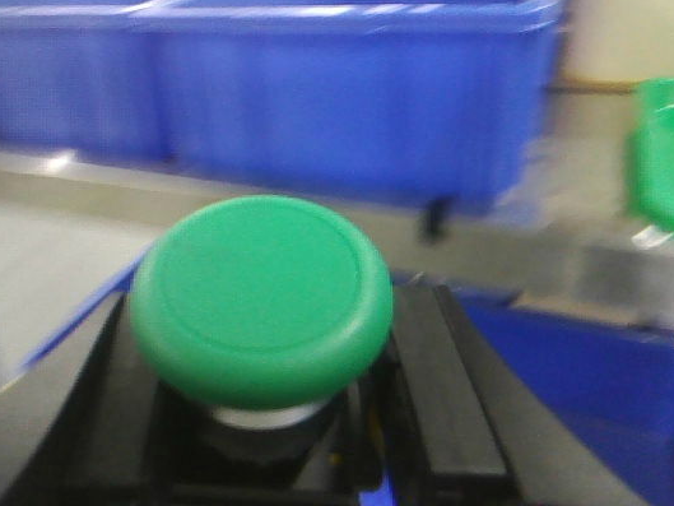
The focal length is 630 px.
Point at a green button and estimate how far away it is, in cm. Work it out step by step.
Position in the image: (263, 296)
Edge pixels: (131, 302), (391, 302)
Apparent size = 391 - 131 = 260 px
True size ≈ 3.6 cm
Distance from the camera = focal length · true size / apparent size = 630 · 3.6 / 260 = 8.7 cm
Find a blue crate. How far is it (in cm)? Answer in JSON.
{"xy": [385, 69], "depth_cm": 52.0}
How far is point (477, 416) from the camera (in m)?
0.082
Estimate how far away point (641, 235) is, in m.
0.468
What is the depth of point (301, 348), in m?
0.079
